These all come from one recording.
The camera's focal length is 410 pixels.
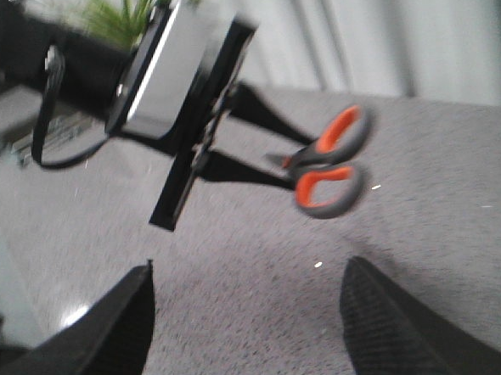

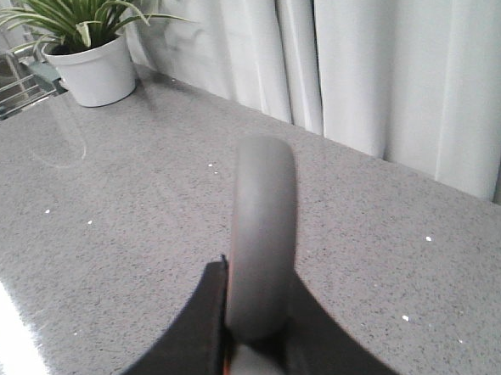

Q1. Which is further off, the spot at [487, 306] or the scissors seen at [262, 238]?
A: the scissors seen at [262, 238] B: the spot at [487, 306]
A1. B

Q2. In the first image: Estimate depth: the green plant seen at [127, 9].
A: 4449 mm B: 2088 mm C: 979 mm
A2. C

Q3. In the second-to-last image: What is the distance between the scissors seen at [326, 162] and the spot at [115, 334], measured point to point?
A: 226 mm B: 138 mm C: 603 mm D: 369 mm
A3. A

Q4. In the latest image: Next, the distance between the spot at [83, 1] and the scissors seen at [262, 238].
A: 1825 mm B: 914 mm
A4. B

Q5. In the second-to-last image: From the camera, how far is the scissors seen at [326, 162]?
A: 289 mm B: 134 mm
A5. A

